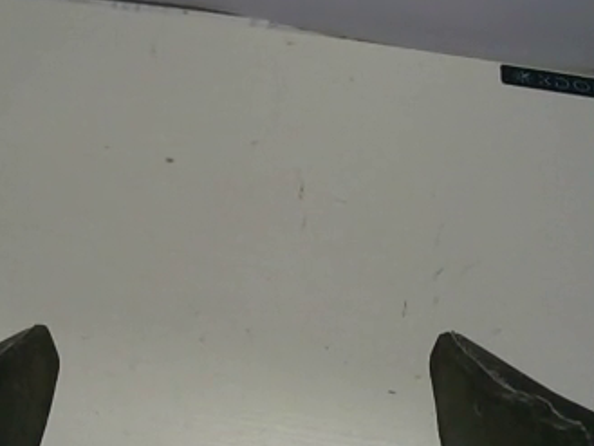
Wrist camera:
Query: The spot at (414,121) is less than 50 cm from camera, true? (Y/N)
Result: N
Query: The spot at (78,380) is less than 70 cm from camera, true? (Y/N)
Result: Y
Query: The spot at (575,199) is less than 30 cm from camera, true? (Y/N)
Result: N
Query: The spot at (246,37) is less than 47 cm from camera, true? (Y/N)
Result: N
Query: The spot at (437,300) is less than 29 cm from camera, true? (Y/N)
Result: N
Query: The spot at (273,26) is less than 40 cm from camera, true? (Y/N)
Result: N
